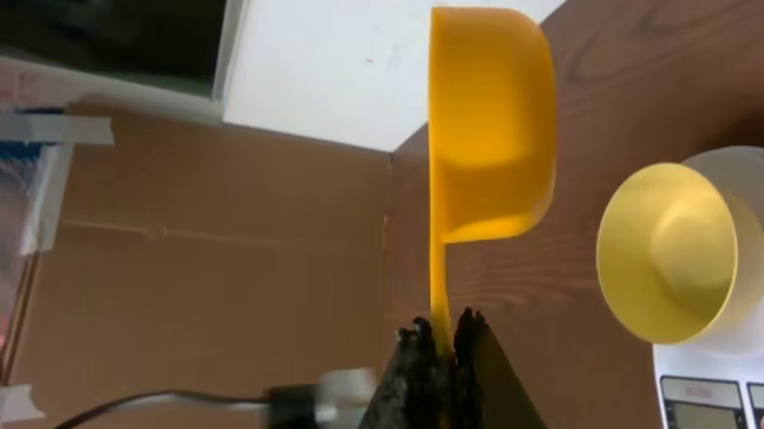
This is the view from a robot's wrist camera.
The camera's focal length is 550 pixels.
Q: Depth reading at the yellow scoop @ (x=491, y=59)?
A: 11.6 cm
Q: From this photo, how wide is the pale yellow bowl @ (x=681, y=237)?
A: 11.6 cm
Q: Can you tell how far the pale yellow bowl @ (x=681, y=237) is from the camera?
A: 39.1 cm
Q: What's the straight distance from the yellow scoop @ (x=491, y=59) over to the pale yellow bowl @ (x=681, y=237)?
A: 32.9 cm
